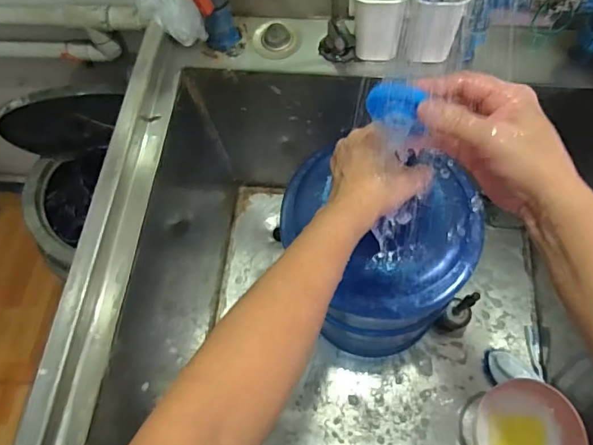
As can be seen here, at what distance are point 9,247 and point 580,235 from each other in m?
1.661

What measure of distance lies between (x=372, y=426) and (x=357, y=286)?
1.262 ft

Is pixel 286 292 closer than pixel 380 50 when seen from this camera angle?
Yes

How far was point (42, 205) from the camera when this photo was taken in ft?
2.877

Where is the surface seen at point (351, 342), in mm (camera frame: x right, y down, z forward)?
(97, 206, 789)

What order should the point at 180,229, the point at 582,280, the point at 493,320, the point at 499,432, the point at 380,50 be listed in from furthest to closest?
the point at 180,229 > the point at 493,320 > the point at 499,432 > the point at 380,50 > the point at 582,280

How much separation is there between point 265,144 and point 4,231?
1.049 meters

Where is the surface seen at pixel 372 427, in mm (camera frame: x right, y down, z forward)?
(133, 353, 793)

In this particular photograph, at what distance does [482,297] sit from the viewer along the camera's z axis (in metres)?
0.845

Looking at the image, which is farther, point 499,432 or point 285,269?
point 499,432

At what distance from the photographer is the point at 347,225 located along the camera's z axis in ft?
1.251

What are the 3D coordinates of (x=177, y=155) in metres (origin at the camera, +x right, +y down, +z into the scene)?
(-0.182, -0.104, 0.721)

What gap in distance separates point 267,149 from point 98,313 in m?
0.576

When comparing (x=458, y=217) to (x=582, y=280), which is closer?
(x=582, y=280)

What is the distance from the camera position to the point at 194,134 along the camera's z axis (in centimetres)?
72.3

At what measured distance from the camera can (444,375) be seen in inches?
31.91

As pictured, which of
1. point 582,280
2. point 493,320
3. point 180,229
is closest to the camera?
point 582,280

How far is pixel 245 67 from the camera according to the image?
25.02 inches

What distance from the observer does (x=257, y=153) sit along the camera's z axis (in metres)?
0.998

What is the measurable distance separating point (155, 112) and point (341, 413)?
0.579 meters

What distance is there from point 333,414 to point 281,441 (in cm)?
9.7

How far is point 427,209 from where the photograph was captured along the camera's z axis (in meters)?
0.507

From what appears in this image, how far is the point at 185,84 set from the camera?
2.189 ft
